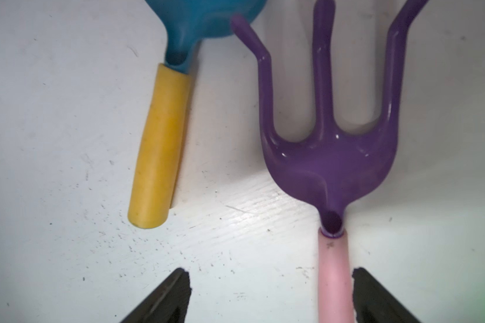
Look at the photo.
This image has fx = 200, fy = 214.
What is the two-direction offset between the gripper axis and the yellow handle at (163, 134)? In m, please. 0.061 m left; 0.053 m up
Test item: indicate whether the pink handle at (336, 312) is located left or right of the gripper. Right
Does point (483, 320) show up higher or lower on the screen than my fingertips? Lower
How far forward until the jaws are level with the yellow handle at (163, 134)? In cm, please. 4.5 cm
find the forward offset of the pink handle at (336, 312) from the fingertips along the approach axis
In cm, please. 1.1 cm
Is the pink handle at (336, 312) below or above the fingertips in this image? Below
